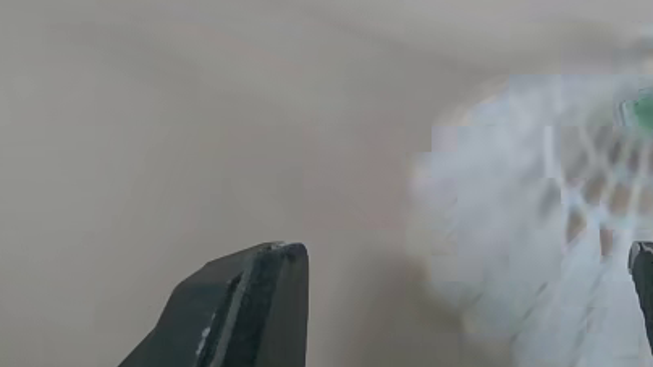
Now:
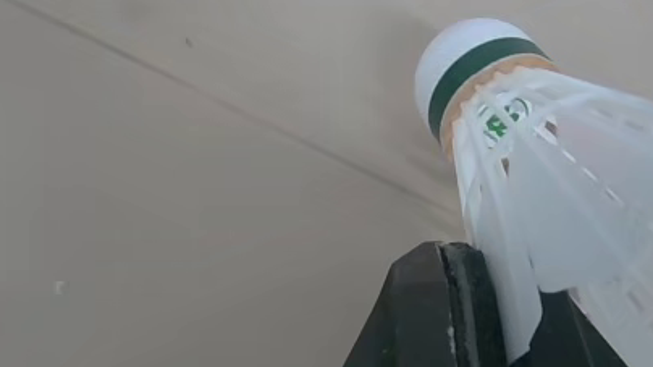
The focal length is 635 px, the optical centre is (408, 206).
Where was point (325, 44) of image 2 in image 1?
out of view
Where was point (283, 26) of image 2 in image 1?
out of view
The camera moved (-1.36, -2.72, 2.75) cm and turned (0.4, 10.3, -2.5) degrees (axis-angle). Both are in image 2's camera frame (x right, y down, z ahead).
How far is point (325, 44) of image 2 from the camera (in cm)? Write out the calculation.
Match in image 1: out of view, so can't triangulate
Depth by eye ~ 13.3 cm
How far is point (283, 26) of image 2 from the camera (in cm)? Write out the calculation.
Match in image 1: out of view, so can't triangulate
Depth by eye ~ 13.2 cm
